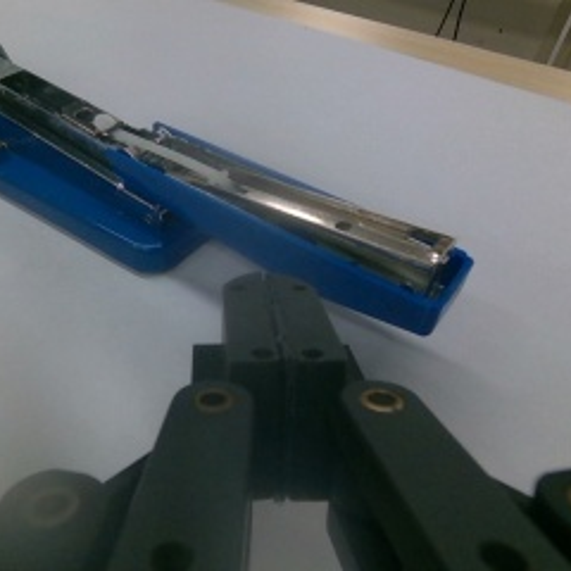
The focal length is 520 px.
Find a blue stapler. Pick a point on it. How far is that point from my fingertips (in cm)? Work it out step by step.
Where the fingertips would meet: at (259, 315), depth ≈ 11.2 cm
Blue stapler: at (143, 191), depth ≈ 16.9 cm
Forward = object depth - fingertip depth = 16.9 - 11.2 = 5.7 cm
Right of the fingertips ≈ -3.3 cm
Down from the fingertips ≈ -3.7 cm
Distance = √(forward² + right² + down²) = √(5.7² + (-3.3)² + (-3.7)²) = 7.6 cm
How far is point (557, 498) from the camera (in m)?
0.052
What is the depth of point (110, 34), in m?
0.317
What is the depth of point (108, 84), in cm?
27.0
